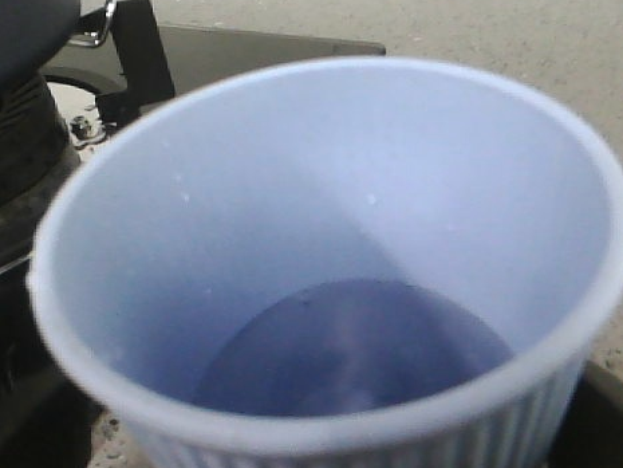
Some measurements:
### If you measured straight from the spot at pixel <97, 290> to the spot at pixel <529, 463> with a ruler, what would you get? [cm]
6.1 cm

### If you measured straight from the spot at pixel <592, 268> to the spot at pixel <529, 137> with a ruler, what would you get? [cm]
2.4 cm

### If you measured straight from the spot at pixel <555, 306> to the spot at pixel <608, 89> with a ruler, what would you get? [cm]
24.5 cm

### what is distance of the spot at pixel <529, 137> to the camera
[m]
0.097 m

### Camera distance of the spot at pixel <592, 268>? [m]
0.082 m

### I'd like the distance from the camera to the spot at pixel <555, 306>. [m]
0.096 m

